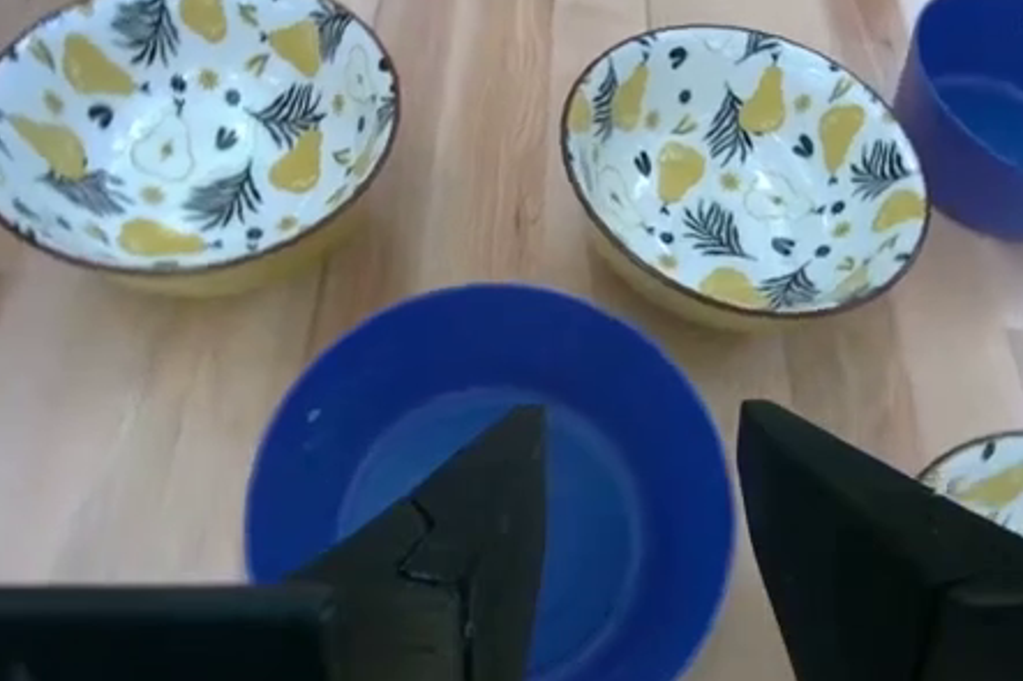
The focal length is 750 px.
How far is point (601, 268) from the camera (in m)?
0.276
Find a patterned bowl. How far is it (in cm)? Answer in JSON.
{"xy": [744, 174], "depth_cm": 28.7}
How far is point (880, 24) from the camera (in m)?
0.373
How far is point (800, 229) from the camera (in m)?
0.276
